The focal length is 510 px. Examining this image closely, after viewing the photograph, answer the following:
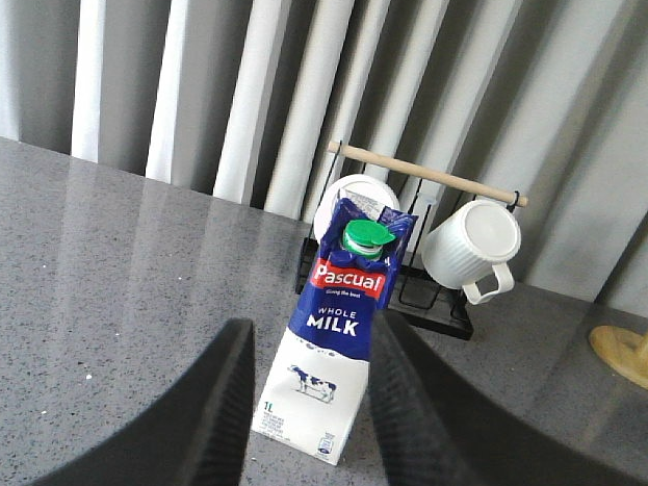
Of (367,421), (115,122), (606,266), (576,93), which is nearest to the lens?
(367,421)

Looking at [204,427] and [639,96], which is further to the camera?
[639,96]

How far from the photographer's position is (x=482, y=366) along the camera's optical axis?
1.967 feet

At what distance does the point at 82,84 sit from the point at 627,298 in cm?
90.6

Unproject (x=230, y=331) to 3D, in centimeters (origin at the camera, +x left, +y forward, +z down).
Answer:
(2.0, 10.8, 1.8)

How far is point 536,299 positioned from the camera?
79.2 centimetres

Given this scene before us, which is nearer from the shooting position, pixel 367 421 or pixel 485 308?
pixel 367 421

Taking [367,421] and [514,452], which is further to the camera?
[367,421]

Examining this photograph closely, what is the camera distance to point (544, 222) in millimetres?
824

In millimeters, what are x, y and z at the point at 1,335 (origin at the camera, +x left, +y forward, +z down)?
(274, 440, 78)

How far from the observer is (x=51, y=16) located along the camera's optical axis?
0.71 m

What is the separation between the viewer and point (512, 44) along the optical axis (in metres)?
0.69

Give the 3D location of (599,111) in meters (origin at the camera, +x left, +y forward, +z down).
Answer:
(-0.397, 0.732, -0.189)

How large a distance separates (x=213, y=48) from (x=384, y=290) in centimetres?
50.8

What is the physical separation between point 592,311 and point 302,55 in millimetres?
591

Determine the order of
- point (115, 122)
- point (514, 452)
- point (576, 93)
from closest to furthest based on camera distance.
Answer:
1. point (514, 452)
2. point (576, 93)
3. point (115, 122)

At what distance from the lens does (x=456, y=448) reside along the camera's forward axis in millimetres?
69

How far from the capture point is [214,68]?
2.383 feet

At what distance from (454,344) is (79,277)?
0.43m

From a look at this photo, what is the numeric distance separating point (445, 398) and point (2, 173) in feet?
2.45

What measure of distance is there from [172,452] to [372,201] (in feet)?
1.11

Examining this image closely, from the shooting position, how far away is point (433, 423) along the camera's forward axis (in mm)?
76

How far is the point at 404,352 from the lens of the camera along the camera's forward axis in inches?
3.82
